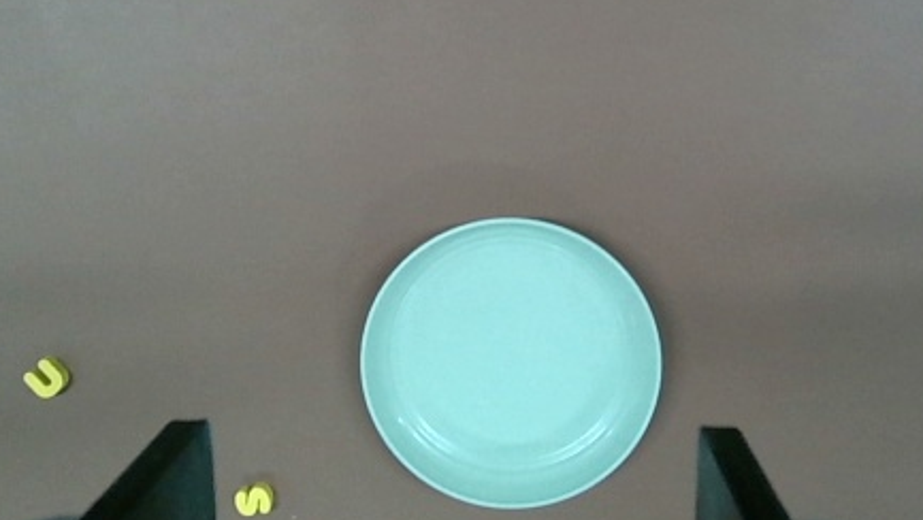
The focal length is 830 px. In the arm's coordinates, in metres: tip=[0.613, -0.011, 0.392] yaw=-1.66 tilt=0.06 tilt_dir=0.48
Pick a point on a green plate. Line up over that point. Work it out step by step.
Green plate: at (508, 352)
Going straight down, the gripper lands at: (514, 195)
Error right in the image ≈ -0.005 m
Error up in the image ≈ -0.107 m
Image right, in the arm's axes = (cos(yaw), sin(yaw)) = (cos(-1.66), sin(-1.66)) = (-0.089, -0.996)
Image up, in the arm's axes = (-sin(yaw), cos(yaw)) = (0.996, -0.089)
Move = error right · image right + error up · image up = -0.005 · (-0.089, -0.996) + (-0.107) · (0.996, -0.089) = (-0.106, 0.015) m
New position = tip + move = (0.613, -0.011) + (-0.106, 0.015) = (0.507, 0.004) m
Distance to move = √((-0.106)² + 0.015²) = 0.107 m
Already lined up (within 0.02 m)? 0.107 ≥ 0.02, so no
